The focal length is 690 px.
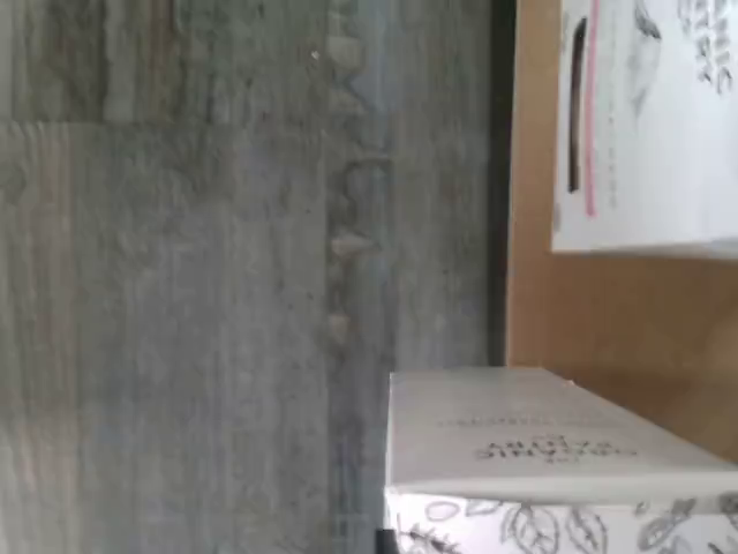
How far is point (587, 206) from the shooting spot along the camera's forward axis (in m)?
0.280

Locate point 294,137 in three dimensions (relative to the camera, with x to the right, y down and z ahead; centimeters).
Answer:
(-4.9, -8.7, 40.0)

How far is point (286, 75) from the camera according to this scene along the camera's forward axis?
39.8 centimetres

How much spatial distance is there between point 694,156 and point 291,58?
0.877 ft

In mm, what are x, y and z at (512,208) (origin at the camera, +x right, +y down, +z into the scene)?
(65, -40, 340)

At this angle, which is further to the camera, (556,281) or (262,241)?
(262,241)

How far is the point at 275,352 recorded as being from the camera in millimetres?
405

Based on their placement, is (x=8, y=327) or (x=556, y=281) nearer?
(x=556, y=281)

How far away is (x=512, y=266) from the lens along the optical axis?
339 millimetres

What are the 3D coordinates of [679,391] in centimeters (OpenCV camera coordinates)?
(14.6, 5.0, 34.0)

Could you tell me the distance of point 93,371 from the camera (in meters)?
0.402

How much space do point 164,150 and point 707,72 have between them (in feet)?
0.987

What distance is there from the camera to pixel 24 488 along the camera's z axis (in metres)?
0.403

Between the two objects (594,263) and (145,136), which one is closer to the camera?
(594,263)

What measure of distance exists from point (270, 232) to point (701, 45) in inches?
10.46

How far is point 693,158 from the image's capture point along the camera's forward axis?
0.189 meters

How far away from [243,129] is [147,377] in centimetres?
15.3

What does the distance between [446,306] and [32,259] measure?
23.8cm

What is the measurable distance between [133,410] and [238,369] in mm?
64

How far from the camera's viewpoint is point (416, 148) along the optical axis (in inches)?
15.89

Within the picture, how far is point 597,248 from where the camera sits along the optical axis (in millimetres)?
272
